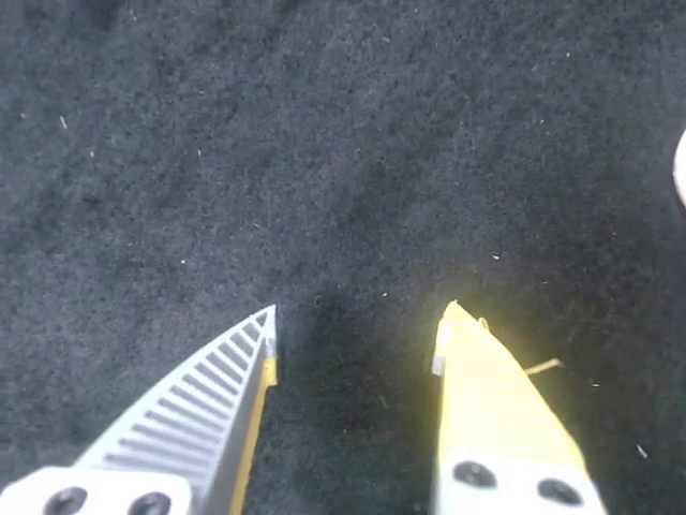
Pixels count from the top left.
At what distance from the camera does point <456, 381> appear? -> I'd estimate 9.7 centimetres.
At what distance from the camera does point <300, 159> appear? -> I'd estimate 14.1 centimetres.
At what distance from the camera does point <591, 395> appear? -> I'd estimate 14.1 centimetres.
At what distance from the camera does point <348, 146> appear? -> I'd estimate 14.1 centimetres.
